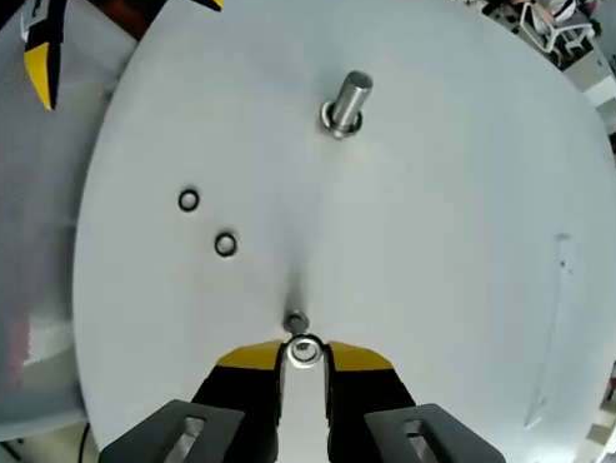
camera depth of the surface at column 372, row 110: 22.5 cm
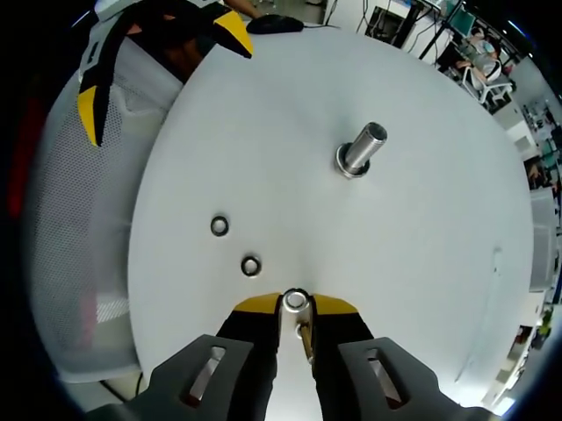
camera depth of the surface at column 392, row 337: 15.1 cm
